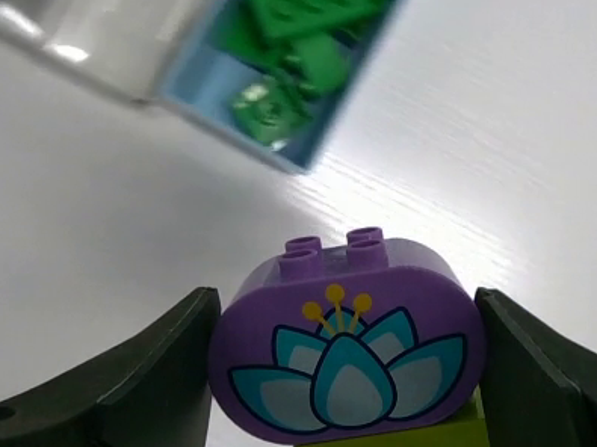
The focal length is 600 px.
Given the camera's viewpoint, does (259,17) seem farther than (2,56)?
No

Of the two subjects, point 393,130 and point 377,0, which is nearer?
point 377,0

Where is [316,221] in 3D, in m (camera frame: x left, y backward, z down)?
(-0.011, -0.341, -0.001)

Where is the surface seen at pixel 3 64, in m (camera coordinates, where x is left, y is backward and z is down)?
(0.155, -0.326, -0.084)

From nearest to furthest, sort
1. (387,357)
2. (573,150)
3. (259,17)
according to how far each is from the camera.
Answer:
(387,357)
(259,17)
(573,150)

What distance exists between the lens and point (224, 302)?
1.118 feet

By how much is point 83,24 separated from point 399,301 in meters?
0.27

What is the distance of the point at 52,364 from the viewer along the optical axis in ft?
1.10

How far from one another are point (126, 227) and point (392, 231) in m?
0.15

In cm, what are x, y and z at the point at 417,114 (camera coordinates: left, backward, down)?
(-7.0, -34.1, -6.4)

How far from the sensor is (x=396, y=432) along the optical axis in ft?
0.44

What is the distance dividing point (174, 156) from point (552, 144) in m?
0.22

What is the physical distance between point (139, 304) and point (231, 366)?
0.713 ft

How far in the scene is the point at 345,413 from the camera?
0.438ft

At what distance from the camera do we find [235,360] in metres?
0.13

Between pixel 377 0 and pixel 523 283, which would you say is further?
pixel 523 283

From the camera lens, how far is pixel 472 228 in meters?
0.35

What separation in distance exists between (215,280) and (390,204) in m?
0.11

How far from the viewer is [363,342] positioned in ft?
0.42

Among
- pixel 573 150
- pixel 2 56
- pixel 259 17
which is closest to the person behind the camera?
pixel 259 17

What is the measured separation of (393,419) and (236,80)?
23.7 centimetres

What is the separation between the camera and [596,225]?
0.35m

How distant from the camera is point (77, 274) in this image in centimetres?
33.5
